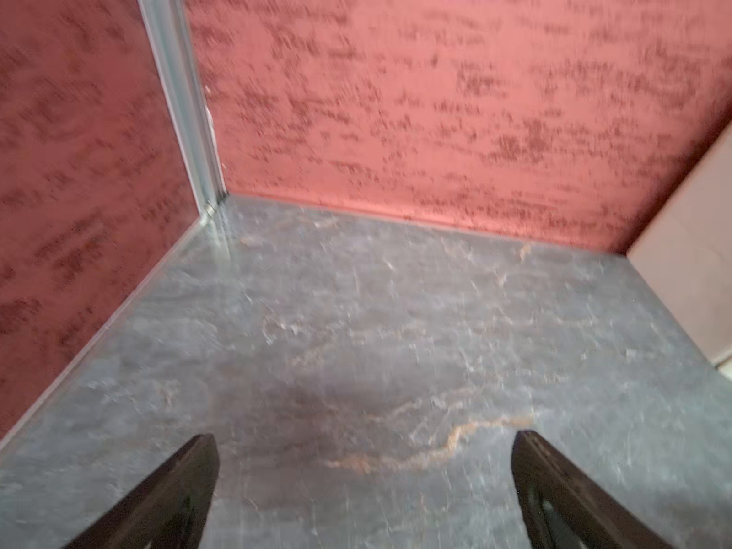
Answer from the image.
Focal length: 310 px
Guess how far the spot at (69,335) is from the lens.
Roughly 0.291m from the viewpoint.
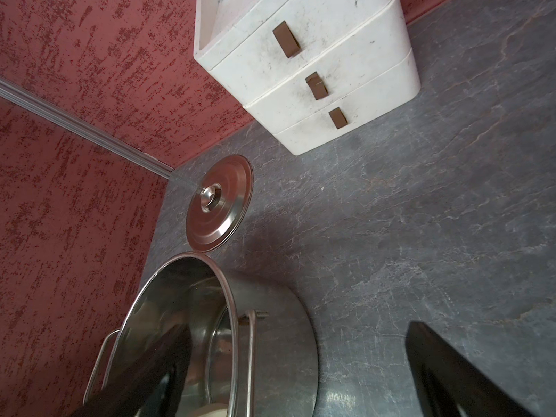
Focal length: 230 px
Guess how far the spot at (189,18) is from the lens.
Roughly 0.495m from the viewpoint.
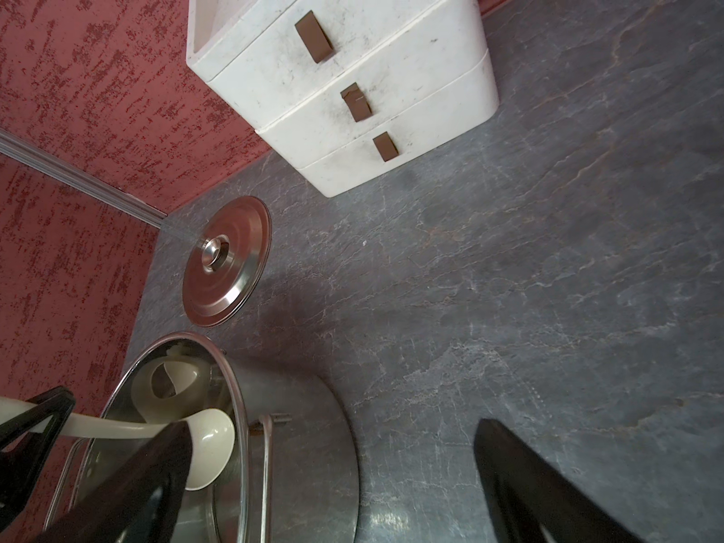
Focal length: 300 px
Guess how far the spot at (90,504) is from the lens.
Roughly 0.058m from the viewpoint.
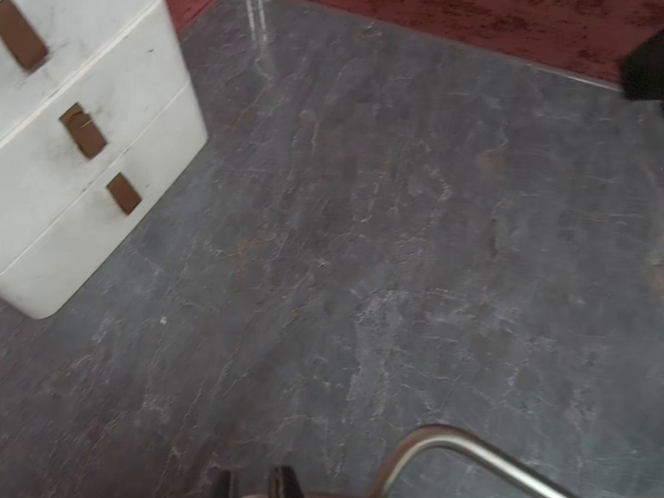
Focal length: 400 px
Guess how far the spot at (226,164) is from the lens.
Roughly 0.441m from the viewpoint.
